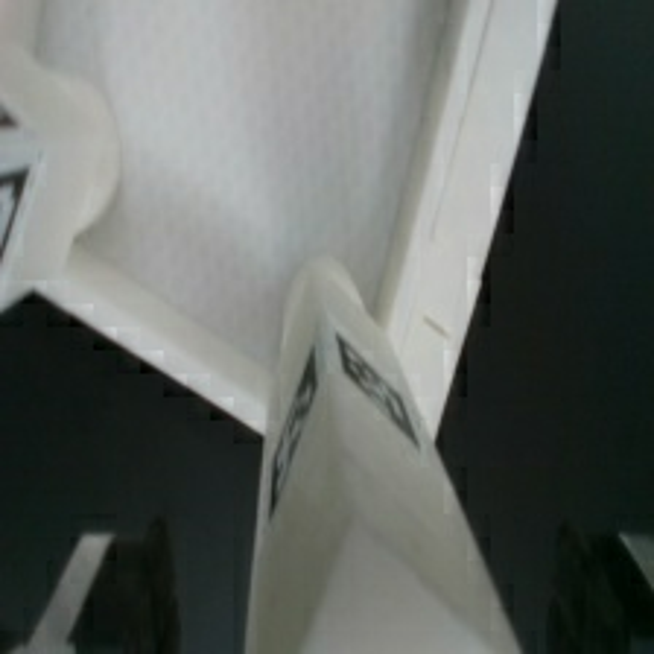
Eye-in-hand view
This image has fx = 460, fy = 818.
How far does the camera sit from point (433, 135)?
(A) 8.8 cm (B) 16.4 cm
B
What's farther from the viewpoint: point (503, 582) or point (313, 526)?
(A) point (313, 526) (B) point (503, 582)
B
How far off is point (524, 430) from whoever took this picture?
(A) 21.2 cm (B) 12.9 cm
A
